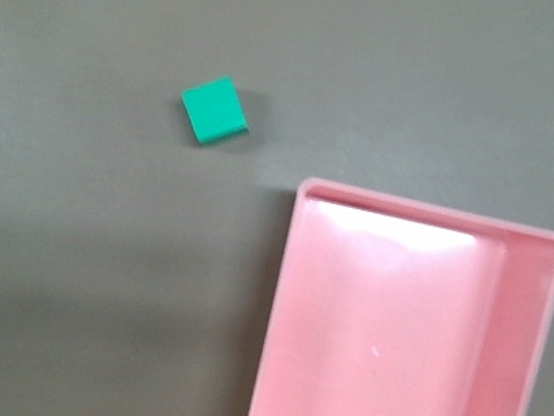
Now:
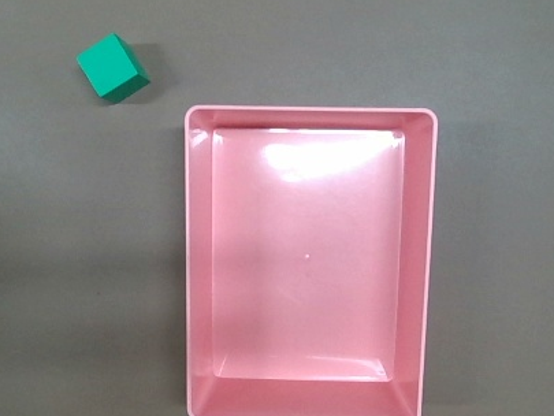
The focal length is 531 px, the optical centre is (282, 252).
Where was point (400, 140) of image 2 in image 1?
[498, 250]
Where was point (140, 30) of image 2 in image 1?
[250, 77]
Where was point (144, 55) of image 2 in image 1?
[248, 104]
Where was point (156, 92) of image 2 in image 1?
[251, 145]
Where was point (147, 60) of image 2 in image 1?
[250, 110]
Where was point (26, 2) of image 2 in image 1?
[133, 19]
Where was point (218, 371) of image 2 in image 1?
out of view
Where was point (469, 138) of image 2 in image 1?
out of view
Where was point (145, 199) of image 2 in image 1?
[214, 256]
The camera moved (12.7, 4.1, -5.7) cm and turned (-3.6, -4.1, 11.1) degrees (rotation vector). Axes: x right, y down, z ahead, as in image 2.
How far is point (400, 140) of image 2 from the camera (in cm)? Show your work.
In image 1: (498, 250)
Lens distortion: small
Corrected for the turn = (498, 250) rotated by (3.6, 4.1, -11.1) degrees = (537, 169)
Parallax in x = 537 - 400 = 137 px
Pixels from centre = 537 - 282 = 255 px
Depth = (focal length × move right - pixels from centre × move ahead) / parallax = (531 × 12.7 - 255 × (-5.7)) / 137 = (6743.7 - (-1453.5)) / 137 = 8197.2 / 137 = 59.8 cm
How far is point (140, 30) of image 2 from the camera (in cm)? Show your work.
In image 1: (250, 77)
Lens distortion: small
Corrected for the turn = (250, 77) rotated by (3.6, 4.1, -11.1) degrees = (251, 46)
Parallax in x = 251 - 140 = 111 px
Pixels from centre = 251 - 282 = -31 px
Depth = (focal length × move right - pixels from centre × move ahead) / parallax = (531 × 12.7 - (-31) × (-5.7)) / 111 = (6743.7 - 176.7) / 111 = 6567 / 111 = 59.2 cm
